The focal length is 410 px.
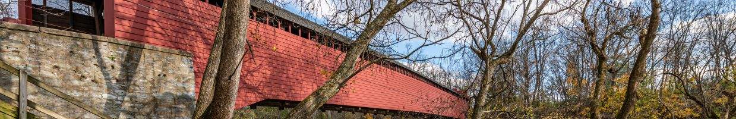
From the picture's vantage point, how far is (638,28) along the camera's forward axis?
6.14m

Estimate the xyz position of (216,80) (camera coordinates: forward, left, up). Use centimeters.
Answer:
(405, 149, -21)

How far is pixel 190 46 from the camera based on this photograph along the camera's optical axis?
6.79 m

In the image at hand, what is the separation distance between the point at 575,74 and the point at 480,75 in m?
5.88

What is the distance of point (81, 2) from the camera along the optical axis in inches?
338

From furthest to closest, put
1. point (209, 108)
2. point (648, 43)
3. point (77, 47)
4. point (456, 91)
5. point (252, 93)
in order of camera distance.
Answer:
point (456, 91) > point (252, 93) > point (77, 47) > point (209, 108) > point (648, 43)

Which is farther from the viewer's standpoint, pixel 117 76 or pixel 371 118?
pixel 371 118

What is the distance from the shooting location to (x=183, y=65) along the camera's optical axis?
6.38 meters

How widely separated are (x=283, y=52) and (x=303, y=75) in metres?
0.98

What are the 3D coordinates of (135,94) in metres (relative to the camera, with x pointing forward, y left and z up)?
(5.68, 3.21, -0.48)

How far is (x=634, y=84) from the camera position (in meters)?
3.70

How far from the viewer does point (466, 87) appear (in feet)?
26.1

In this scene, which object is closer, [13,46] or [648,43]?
[648,43]

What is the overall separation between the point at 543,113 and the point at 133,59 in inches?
547

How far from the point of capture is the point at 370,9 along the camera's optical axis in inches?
203

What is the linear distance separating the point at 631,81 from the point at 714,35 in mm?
9686

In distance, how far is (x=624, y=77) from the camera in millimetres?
13148

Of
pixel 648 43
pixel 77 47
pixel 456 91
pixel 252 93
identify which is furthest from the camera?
pixel 456 91

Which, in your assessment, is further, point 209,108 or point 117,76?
point 117,76

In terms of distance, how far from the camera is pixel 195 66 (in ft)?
22.3

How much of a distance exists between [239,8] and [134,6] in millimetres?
2804

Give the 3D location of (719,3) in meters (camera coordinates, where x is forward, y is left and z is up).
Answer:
(10.81, -9.23, 1.46)

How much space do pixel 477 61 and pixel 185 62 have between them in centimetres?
980
